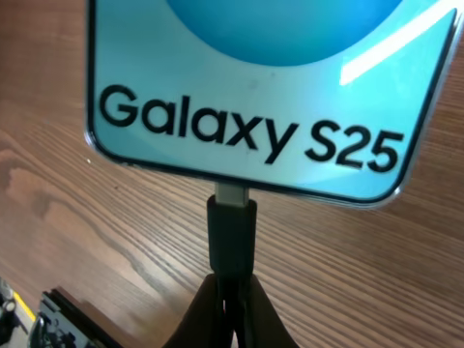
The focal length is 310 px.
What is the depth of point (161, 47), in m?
0.061
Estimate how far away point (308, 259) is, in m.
0.287
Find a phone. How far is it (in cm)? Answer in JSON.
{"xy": [268, 95], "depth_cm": 6.1}
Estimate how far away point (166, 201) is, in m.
0.369
